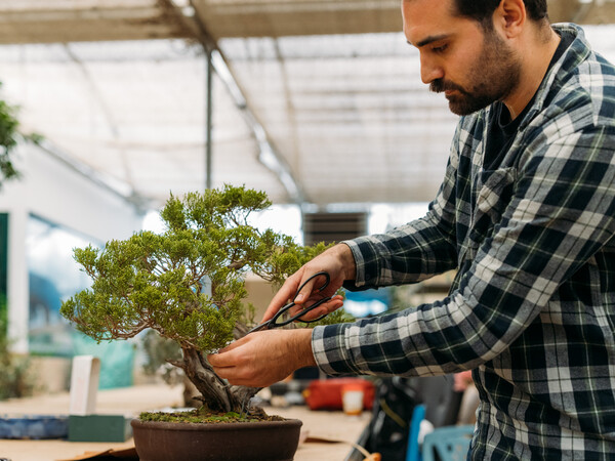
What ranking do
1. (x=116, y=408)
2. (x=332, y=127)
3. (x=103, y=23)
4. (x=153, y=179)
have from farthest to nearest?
(x=153, y=179) > (x=332, y=127) > (x=103, y=23) > (x=116, y=408)

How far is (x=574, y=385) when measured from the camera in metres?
0.93

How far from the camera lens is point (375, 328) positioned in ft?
3.17

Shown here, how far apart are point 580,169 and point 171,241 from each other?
601mm

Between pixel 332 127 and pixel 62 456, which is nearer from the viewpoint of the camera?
pixel 62 456

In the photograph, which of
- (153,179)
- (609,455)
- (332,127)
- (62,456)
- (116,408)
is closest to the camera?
(609,455)

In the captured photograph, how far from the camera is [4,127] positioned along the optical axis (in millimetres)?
3477

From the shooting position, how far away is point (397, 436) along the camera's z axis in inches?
119

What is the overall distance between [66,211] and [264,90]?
5.49 m

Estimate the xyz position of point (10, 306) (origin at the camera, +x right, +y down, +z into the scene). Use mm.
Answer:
(-3916, 1008, 9992)

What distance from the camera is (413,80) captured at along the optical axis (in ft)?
25.1

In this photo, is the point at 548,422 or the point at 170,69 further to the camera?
the point at 170,69

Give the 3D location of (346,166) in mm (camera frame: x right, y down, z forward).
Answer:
(584, -948, 11203)

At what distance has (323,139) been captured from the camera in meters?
9.80

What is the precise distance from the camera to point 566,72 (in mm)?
992

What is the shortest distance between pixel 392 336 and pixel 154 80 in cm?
768

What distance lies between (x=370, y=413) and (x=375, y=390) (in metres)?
0.23

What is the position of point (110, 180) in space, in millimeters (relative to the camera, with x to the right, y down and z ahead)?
(-3479, -877, 13352)

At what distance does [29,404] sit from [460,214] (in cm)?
307

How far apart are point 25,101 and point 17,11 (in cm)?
333

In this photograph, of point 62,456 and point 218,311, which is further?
point 62,456

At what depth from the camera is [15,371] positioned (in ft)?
18.7

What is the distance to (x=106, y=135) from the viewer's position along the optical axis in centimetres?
1015
